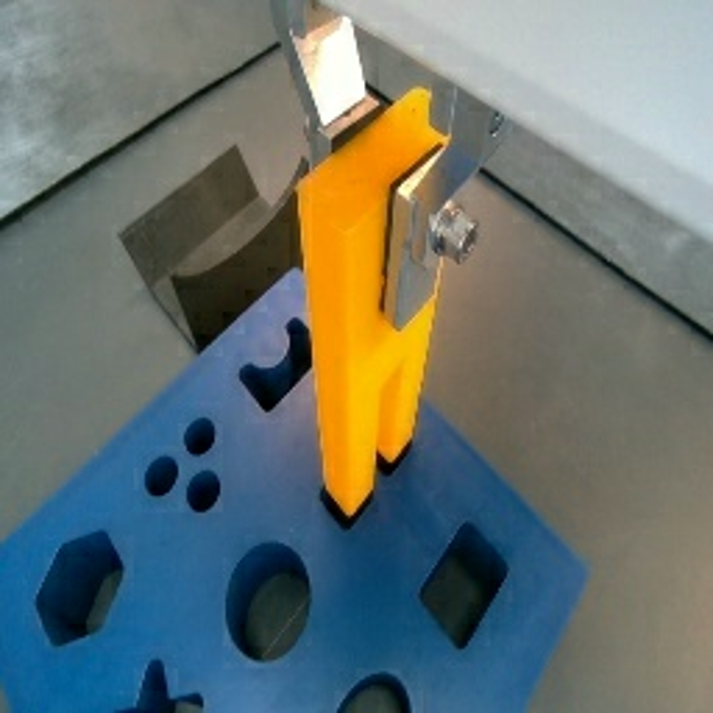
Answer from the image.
Looking through the camera, the blue block at (265,558) is about 24.3 centimetres away.
The z-distance from the camera to point (416,589) is 21.7 centimetres.
The depth gap between point (260,658) and the farther point (176,160) is 19.3 centimetres.
The camera sees point (338,299) at a depth of 12.5 centimetres.
The z-distance from the camera to point (469,132) is 10.2 centimetres.
In the depth comparison of point (413,29) and point (377,466), the closer one is point (413,29).
The vector from point (260,658) to the blue block at (265,558) has a length of 4.5 centimetres.
